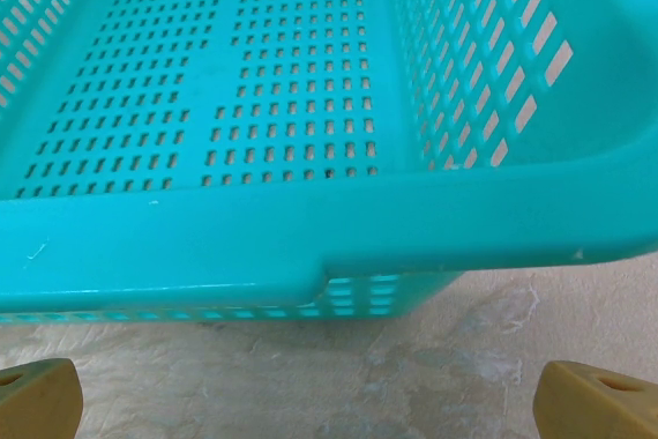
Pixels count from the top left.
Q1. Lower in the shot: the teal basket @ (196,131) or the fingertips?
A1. The fingertips.

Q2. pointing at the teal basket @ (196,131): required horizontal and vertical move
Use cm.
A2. Left 5.4 cm, up 1.1 cm.

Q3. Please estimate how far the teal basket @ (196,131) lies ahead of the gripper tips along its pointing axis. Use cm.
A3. 14.5 cm.

